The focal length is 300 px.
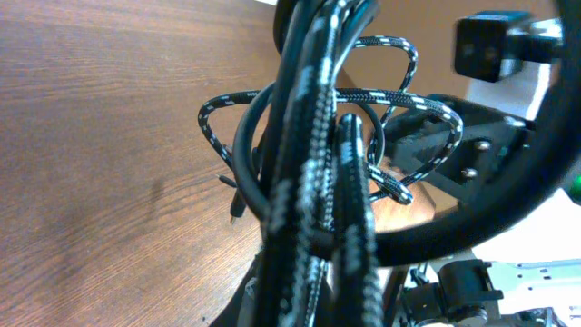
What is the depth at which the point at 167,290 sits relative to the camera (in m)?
0.291

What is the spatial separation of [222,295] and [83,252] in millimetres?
145

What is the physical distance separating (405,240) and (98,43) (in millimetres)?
449

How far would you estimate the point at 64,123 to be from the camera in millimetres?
300

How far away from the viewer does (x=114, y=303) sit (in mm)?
256

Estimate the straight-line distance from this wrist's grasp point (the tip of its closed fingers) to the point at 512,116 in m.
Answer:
0.192

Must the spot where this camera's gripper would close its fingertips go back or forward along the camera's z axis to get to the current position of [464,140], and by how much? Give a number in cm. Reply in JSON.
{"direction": "forward", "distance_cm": 10.9}

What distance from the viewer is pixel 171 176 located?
355mm

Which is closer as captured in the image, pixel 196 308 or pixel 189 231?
pixel 196 308

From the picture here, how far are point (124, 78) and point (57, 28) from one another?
86 mm

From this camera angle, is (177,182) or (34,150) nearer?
(34,150)

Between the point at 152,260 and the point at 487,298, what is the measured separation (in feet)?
1.484

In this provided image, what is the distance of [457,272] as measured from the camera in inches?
18.22

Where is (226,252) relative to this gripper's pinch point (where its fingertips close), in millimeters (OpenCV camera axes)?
(-77, 74, 262)

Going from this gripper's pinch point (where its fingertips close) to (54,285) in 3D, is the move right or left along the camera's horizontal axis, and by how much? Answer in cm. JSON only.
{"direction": "left", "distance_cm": 18.9}

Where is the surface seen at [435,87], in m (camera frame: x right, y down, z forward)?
(0.437, -0.231, 0.888)

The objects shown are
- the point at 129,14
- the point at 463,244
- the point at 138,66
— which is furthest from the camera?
the point at 129,14

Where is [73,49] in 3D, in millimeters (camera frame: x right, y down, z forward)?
(-259, -136, 347)

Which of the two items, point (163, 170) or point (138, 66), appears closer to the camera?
point (163, 170)

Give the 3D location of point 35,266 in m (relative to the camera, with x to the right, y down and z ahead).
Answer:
(-0.204, 0.082, 0.233)

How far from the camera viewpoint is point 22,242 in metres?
0.235

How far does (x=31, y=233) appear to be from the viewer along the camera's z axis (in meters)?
0.240

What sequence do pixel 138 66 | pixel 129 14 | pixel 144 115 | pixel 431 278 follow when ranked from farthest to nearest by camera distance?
pixel 431 278 → pixel 129 14 → pixel 138 66 → pixel 144 115

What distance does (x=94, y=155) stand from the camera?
0.306 metres

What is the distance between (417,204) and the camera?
88.2cm

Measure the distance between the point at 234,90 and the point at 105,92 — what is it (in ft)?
0.722

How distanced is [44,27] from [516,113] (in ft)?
1.573
